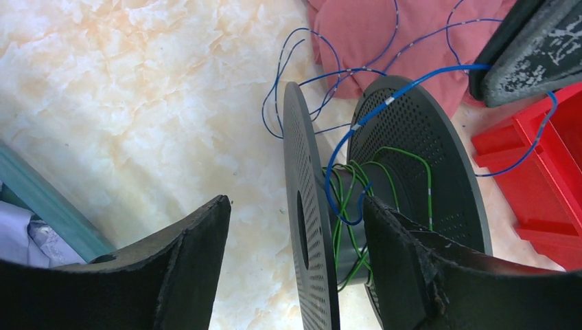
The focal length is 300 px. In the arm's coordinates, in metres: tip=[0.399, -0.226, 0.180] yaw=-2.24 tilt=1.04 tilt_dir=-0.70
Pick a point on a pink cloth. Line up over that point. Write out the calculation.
Pink cloth: pixel (354, 23)
Spot straight below the gripper: (288, 210)
Gap right in the image ~ 0.061 m
Gap up in the image ~ 0.174 m
Image right, in the arm's axes = (cos(yaw), sin(yaw)) = (cos(-2.24), sin(-2.24)) = (-0.620, -0.784)
Image up, in the arm's axes = (-sin(yaw), cos(yaw)) = (0.784, -0.620)
Move = gap right * image right + gap up * image up = 0.061 * (-0.620, -0.784) + 0.174 * (0.784, -0.620) = (0.099, -0.156) m
Goal = tip + move = (0.399, -0.226) + (0.099, -0.156) = (0.498, -0.382) m
Length of the move = sqrt(0.099**2 + (-0.156)**2) = 0.185 m
Lined up before moving (within 0.02 m)? 0.185 >= 0.02, so no
